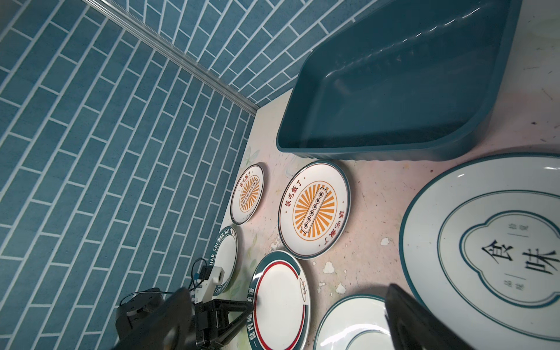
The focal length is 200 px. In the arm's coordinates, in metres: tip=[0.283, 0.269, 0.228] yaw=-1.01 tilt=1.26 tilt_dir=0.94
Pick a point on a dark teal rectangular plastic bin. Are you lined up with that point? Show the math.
Dark teal rectangular plastic bin: at (395, 91)
Spot straight below the gripper: (432, 314)
Gap right in the image ≈ 0.066 m, ignoring height (the point only appears left of the landing spot because of the viewpoint)
Gap up in the image ≈ 0.294 m
Image right, in the arm's axes = (cos(yaw), sin(yaw)) = (cos(-1.01), sin(-1.01)) = (0.532, -0.847)
Image up, in the arm's axes = (-sin(yaw), cos(yaw)) = (0.847, 0.532)
Move = gap right · image right + gap up · image up = 0.066 · (0.532, -0.847) + 0.294 · (0.847, 0.532) = (0.284, 0.101) m
New position = tip + move = (0.283, 0.269) + (0.284, 0.101) = (0.567, 0.370) m
Distance to move = √(0.284² + 0.101²) = 0.301 m
Lined up (within 0.02 m)? 0.301 ≥ 0.02, so no
